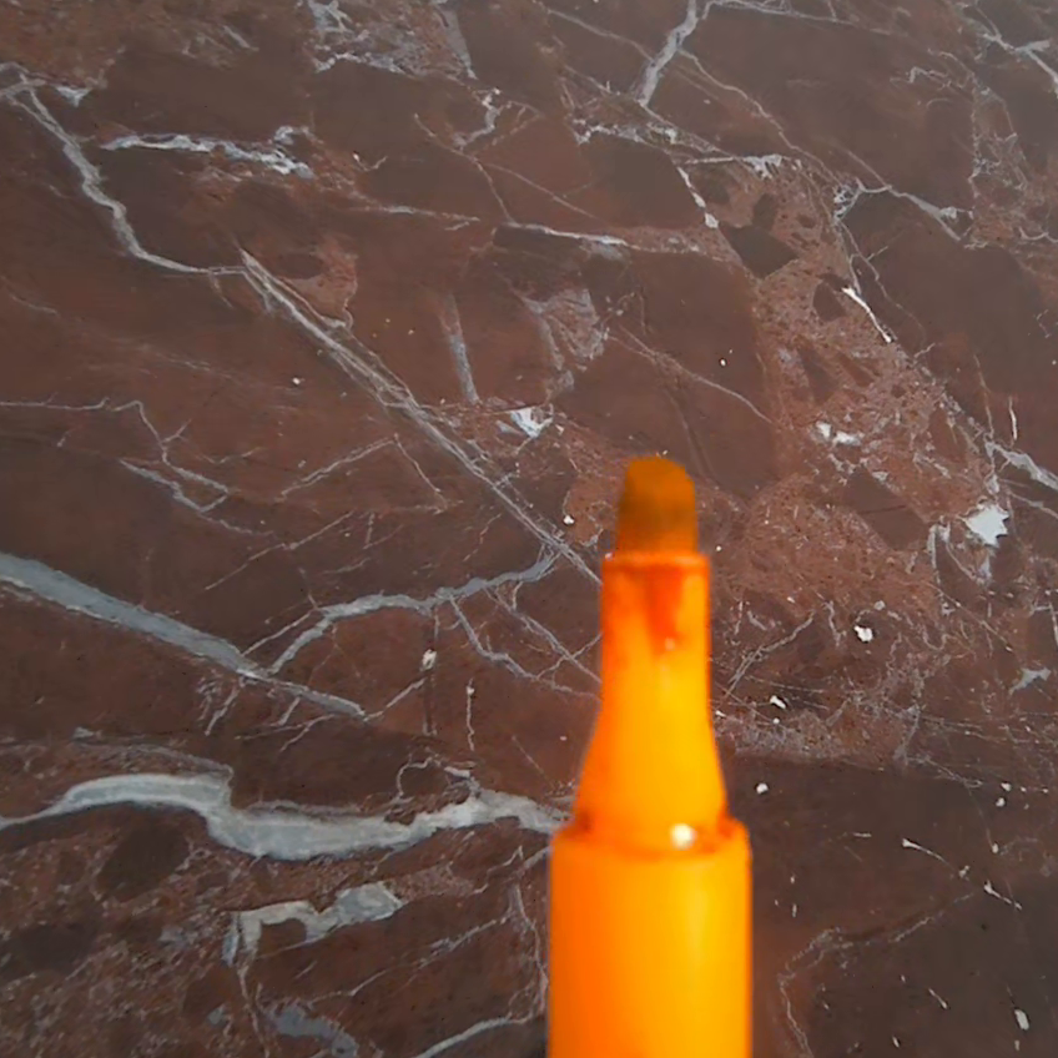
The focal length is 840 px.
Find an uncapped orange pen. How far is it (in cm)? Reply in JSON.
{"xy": [651, 973], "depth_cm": 5.7}
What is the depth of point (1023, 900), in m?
0.258
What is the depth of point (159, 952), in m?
0.176
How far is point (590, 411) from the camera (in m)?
0.267
